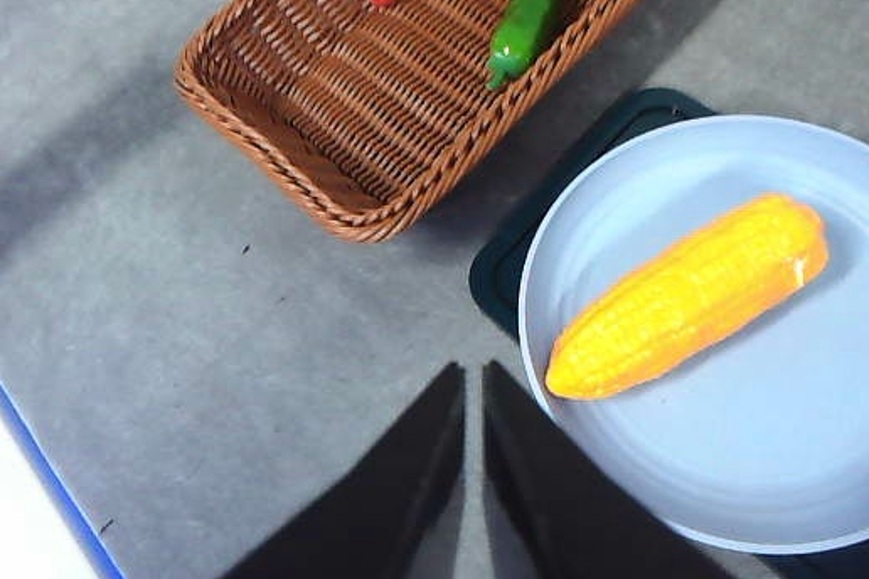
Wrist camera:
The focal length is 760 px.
the orange-yellow corn physical width (millimeters): 43
length estimate for the orange-yellow corn (millimeters): 138
farther target (the brown wicker basket, the plate): brown wicker basket
